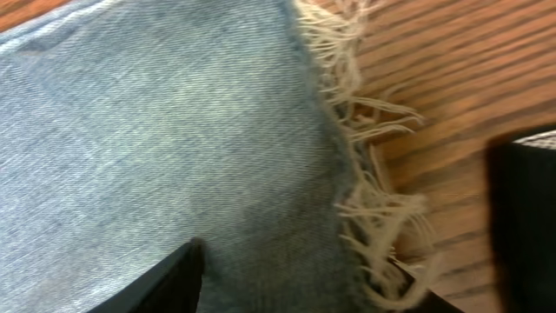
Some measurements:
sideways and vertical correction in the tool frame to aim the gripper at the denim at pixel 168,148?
left: 3.7 centimeters and up: 3.3 centimeters
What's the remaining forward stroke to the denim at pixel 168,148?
1.8 centimeters
